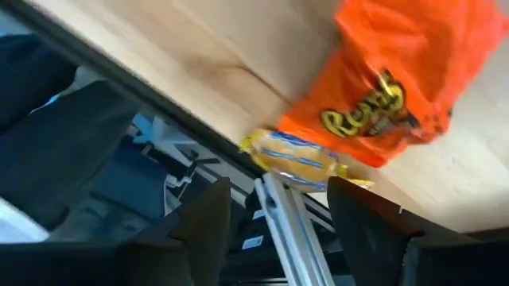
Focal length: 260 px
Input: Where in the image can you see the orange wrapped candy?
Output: column 398, row 88
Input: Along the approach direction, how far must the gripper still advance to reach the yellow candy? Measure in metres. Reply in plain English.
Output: Around 0.03 meters to go.
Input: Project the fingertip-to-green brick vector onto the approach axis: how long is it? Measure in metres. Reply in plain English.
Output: I can't answer that: there isn't a green brick in the photo.
